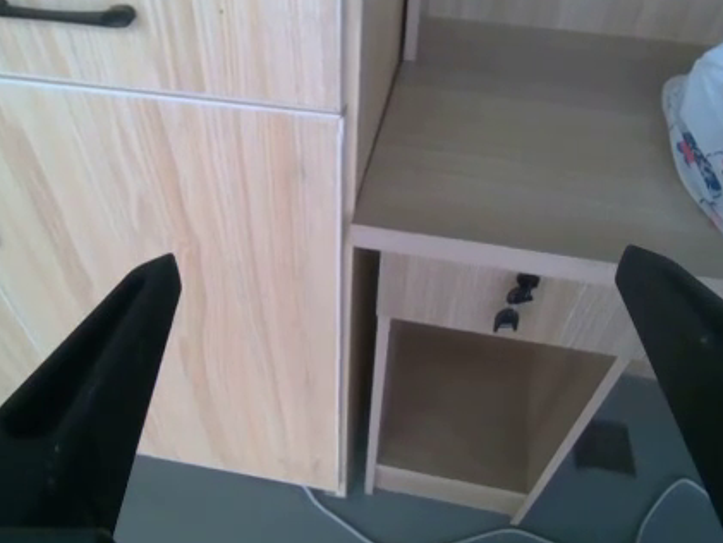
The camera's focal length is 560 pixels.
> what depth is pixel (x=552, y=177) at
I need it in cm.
Approximately 60.6 centimetres.
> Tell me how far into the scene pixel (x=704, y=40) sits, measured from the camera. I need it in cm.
Pixel (x=704, y=40) sits about 80.9 centimetres away.
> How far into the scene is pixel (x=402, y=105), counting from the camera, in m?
I'd say 0.670 metres.
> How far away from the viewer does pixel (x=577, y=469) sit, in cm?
Around 106.0 centimetres.
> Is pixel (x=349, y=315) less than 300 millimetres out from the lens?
no
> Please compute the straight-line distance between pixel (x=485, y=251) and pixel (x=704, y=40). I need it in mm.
Somewhere around 535 millimetres.
